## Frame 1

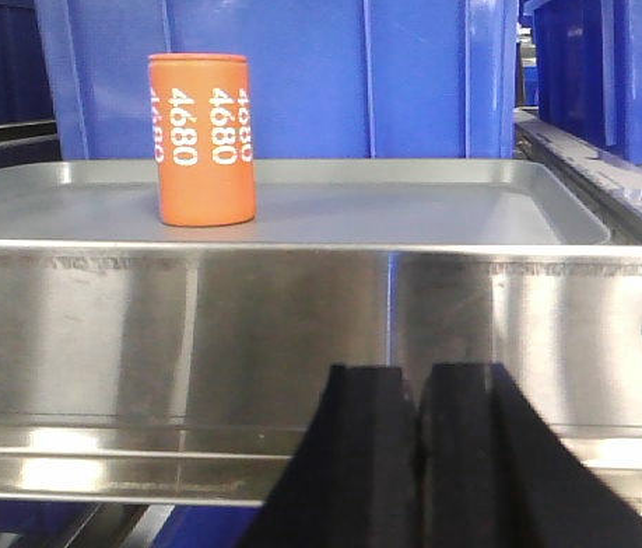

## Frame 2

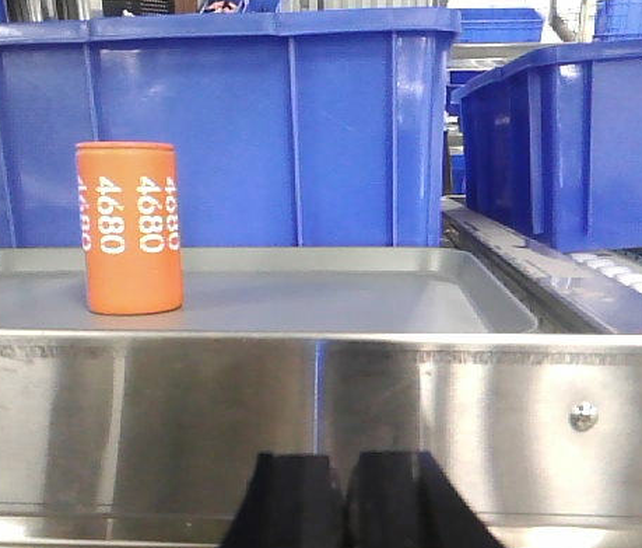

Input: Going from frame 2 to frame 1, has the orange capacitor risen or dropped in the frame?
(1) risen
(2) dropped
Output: 1
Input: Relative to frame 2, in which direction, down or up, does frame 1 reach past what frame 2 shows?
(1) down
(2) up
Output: 1
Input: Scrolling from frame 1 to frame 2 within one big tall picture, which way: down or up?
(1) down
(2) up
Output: 2
